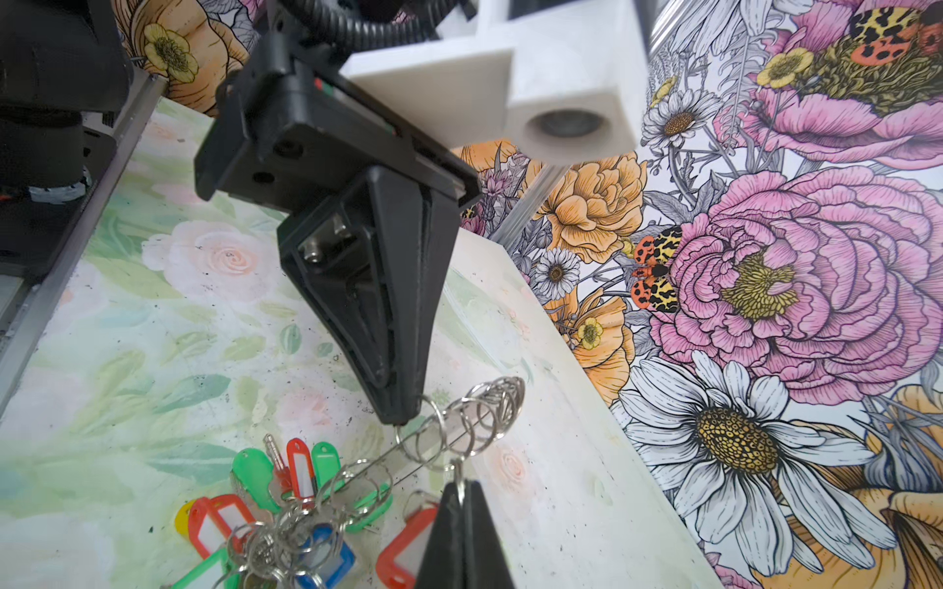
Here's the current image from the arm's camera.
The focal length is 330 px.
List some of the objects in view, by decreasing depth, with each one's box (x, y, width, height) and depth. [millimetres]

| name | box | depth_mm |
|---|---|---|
| green plastic key tag | [232, 448, 49, 65] | 221 |
| yellow plastic key tag | [174, 499, 22, 41] | 196 |

